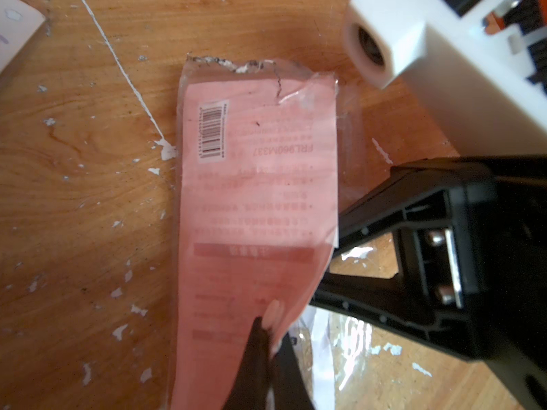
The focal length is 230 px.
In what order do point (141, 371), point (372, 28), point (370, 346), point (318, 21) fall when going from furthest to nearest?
point (318, 21)
point (370, 346)
point (141, 371)
point (372, 28)

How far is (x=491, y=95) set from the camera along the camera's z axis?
7.8cm

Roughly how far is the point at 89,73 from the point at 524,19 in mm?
195

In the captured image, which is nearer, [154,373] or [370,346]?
[154,373]

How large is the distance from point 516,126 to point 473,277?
5.2 centimetres

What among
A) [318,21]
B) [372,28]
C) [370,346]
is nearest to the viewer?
[372,28]

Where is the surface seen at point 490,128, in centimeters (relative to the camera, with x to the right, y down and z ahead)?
(8.0, -2.6, 8.6)

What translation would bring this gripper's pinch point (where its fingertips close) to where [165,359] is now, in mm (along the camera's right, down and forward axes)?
(-51, 24, 17)

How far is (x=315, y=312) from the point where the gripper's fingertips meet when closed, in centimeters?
5.1

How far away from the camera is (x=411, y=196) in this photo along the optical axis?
0.10 m

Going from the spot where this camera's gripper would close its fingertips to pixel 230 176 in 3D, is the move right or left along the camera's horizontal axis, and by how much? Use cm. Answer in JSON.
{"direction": "left", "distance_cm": 1.9}

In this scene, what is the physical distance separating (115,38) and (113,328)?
0.16 meters

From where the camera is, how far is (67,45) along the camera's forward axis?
126mm

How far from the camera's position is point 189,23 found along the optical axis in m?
0.16

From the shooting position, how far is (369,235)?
0.11 meters

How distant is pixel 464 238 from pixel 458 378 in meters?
0.16

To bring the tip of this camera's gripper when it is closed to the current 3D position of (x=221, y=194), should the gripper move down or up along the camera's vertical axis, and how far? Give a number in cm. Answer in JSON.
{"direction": "up", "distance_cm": 5.3}

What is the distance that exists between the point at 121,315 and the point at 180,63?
14.6 centimetres

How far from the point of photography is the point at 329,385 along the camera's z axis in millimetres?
140

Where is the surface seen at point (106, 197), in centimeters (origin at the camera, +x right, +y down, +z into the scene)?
(-8.8, -0.4, 11.8)

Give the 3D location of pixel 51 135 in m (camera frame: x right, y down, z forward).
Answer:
(-0.115, -0.034, 0.114)

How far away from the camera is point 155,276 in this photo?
12.0 cm

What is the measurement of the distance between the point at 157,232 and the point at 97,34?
0.12 m

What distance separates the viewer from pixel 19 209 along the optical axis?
0.341 ft

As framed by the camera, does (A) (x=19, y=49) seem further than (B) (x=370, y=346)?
No

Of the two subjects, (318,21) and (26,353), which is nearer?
(26,353)

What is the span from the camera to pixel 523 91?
0.241 ft
